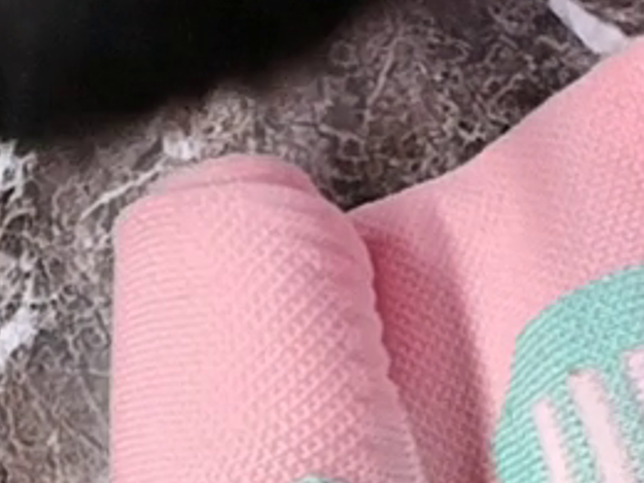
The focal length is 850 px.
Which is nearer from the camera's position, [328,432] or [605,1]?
[328,432]

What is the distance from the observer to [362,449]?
0.305 ft

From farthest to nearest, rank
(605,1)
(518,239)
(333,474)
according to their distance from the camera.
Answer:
(605,1) → (518,239) → (333,474)

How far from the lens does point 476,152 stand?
0.137m

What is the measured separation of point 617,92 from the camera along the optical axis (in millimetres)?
114

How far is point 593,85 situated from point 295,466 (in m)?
0.068

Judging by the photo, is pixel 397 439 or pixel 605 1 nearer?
pixel 397 439

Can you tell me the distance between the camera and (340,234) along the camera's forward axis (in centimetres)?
11.0

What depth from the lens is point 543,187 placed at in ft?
0.379

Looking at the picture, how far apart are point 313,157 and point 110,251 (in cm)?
4.3

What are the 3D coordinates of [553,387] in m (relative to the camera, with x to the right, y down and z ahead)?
(0.029, 0.018, 0.103)

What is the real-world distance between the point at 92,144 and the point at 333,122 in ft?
0.174

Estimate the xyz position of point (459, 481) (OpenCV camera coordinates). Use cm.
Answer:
(1.8, 3.1, 10.6)

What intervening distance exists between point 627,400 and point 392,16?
8.7cm

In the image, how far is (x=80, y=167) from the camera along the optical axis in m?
0.168

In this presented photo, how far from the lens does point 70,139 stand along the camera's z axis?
172 mm

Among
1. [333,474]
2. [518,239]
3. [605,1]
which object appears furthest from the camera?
[605,1]

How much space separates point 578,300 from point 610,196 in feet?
0.050

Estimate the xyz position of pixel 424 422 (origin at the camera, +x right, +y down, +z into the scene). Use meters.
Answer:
(0.014, 0.024, 0.110)

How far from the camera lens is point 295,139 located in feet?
0.498

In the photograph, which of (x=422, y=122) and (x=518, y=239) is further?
(x=422, y=122)

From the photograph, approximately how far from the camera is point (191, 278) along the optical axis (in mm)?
104
